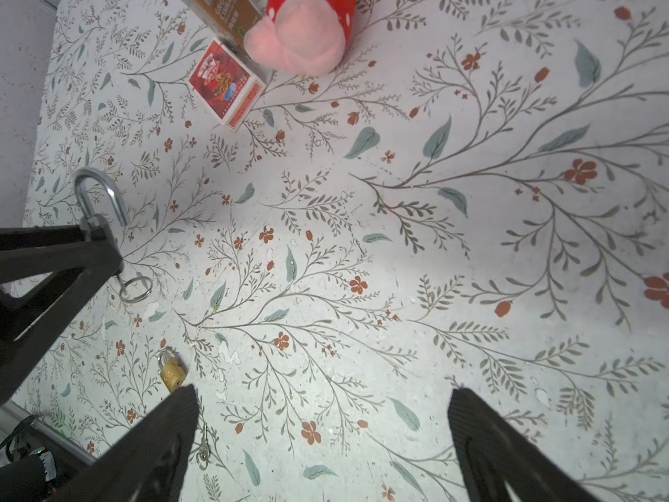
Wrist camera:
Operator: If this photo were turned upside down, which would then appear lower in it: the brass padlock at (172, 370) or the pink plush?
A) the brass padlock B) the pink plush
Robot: B) the pink plush
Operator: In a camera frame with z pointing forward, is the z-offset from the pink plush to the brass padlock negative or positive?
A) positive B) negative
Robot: A) positive
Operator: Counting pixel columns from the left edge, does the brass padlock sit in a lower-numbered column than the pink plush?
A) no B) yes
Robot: B) yes
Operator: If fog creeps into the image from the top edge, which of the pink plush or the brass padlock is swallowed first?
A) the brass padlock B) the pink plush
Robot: B) the pink plush
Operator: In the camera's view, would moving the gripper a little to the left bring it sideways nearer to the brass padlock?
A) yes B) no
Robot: A) yes
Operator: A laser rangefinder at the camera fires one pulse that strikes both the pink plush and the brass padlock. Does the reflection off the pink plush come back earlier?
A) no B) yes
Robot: B) yes
